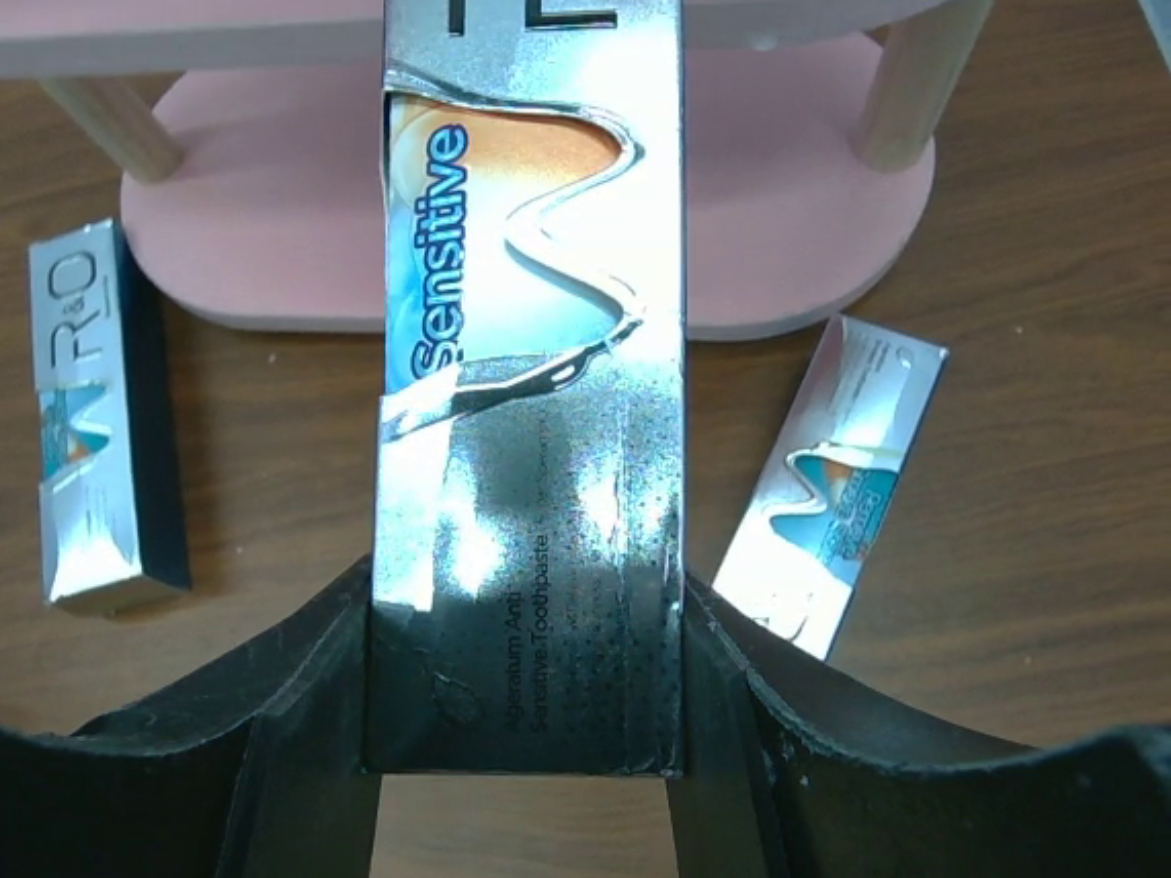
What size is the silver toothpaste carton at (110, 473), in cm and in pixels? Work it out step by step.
True size ≈ 19.0 cm
Opposite edges: (98, 224), (118, 609)
Apparent size = √((118 − 98)² + (609 − 224)²) = 386 px
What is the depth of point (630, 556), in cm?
11.4
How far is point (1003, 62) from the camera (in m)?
0.394
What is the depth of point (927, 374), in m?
0.310
